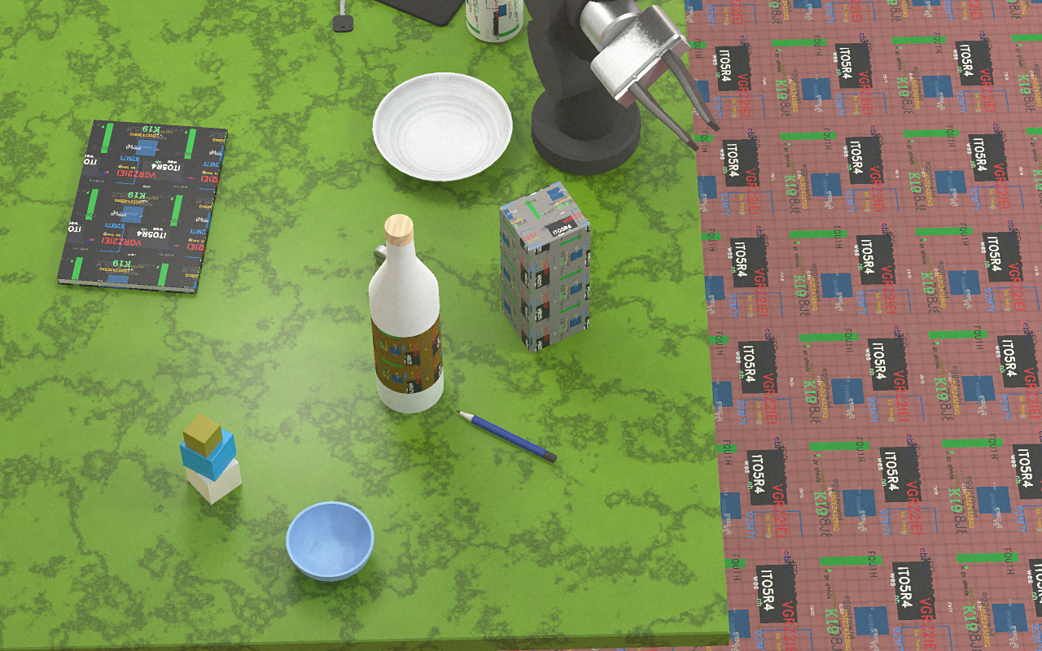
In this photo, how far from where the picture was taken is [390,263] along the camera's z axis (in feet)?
10.033

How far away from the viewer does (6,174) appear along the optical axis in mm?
3449

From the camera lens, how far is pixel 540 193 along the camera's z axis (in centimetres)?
317.5

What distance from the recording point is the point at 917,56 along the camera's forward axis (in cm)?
461.7

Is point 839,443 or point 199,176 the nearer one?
point 199,176

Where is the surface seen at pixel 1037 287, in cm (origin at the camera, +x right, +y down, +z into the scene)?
(78.2, -5.7, 435.0)

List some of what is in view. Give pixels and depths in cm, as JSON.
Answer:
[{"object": "bottle", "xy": [405, 325], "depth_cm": 310.4}, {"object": "box", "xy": [545, 266], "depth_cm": 316.8}]

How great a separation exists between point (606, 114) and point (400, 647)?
71.1 cm

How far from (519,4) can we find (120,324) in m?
0.641

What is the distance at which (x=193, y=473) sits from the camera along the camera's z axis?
316.2 cm

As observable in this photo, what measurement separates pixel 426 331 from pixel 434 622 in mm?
315

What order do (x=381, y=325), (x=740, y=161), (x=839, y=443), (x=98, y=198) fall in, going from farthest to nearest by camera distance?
(x=740, y=161) → (x=839, y=443) → (x=98, y=198) → (x=381, y=325)

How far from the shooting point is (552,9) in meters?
3.188

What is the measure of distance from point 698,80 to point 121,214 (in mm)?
1438

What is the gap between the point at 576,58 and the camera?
3.291 meters

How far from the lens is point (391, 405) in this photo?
3243 mm

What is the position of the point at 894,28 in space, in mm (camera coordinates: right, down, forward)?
(605, -482, 4652)

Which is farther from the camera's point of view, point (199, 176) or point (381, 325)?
point (199, 176)
